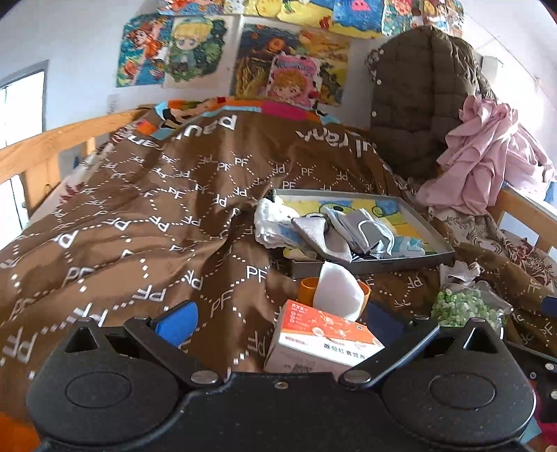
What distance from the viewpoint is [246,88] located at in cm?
101.5

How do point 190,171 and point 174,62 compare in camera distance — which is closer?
point 190,171

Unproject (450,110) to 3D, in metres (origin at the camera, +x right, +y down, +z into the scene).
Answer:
(0.559, -0.431, 0.648)

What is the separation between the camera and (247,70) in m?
0.971

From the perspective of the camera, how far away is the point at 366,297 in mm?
321

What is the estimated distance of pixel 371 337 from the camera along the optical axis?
0.877 ft

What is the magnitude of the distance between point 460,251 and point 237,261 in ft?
1.518

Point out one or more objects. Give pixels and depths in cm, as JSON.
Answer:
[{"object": "face mask", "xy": [376, 229], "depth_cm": 41.9}, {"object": "brown quilt", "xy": [139, 208], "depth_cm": 34.5}]

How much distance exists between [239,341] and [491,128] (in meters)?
0.845

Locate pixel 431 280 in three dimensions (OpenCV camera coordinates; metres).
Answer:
(0.279, 0.076, 0.425)

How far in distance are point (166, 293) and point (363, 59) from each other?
1319 millimetres

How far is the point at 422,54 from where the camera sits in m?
0.671

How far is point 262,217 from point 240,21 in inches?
40.93

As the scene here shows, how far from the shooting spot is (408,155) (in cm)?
81.7

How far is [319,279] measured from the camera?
343mm

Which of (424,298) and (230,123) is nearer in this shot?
(424,298)

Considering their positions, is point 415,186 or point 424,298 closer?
point 424,298

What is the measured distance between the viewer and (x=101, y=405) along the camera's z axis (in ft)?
0.123
